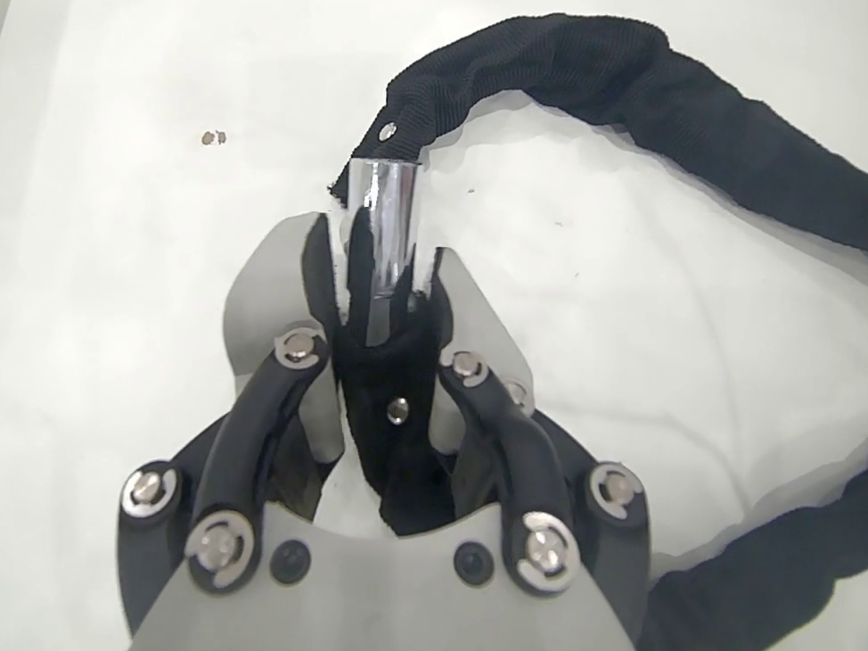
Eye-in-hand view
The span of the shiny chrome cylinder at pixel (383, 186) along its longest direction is 4.8 centimeters.
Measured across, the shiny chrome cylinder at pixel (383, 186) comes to 1.8 centimeters.
